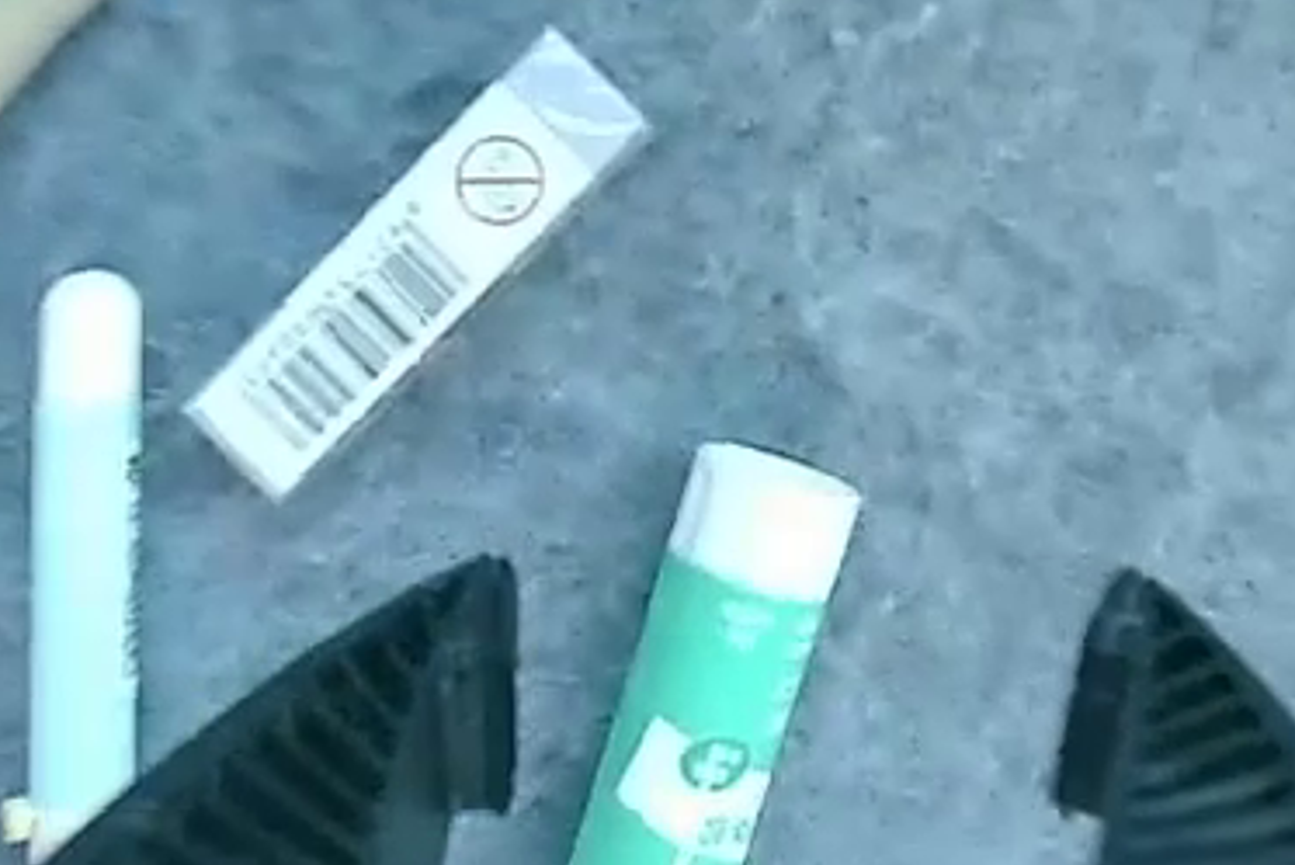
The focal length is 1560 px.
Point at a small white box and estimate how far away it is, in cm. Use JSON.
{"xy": [414, 269], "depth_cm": 17.5}
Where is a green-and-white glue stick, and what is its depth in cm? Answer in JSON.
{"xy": [678, 818], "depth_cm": 17.5}
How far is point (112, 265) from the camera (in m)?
0.19
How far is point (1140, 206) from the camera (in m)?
0.19
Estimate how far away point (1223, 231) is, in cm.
18.8
